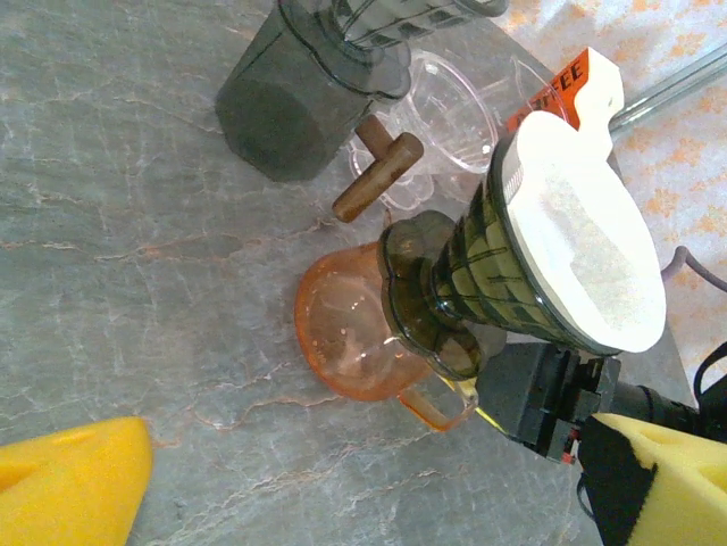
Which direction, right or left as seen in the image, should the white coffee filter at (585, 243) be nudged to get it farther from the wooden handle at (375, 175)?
Right

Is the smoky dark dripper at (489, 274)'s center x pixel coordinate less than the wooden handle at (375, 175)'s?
No

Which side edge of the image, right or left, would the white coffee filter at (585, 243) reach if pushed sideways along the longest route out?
Left

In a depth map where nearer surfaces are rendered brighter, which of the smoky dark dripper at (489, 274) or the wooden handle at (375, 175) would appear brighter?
The smoky dark dripper

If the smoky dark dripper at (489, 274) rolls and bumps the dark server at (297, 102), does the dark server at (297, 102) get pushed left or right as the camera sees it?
Left

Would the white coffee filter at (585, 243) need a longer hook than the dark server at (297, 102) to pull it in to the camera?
No

